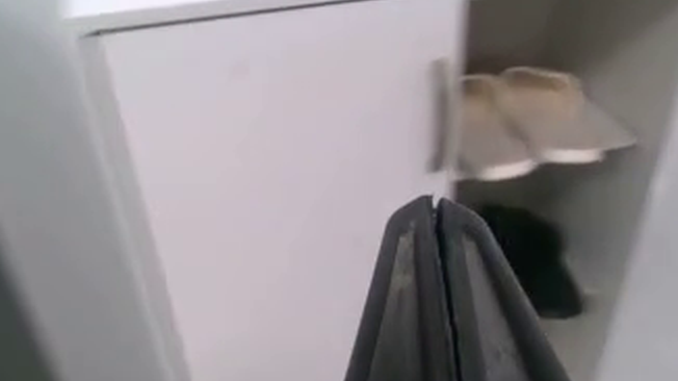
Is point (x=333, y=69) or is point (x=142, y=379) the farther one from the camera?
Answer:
point (x=142, y=379)
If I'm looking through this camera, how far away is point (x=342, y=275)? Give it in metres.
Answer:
0.563
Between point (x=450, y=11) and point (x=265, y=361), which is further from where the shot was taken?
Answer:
point (x=265, y=361)
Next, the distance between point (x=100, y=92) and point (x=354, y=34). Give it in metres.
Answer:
0.158
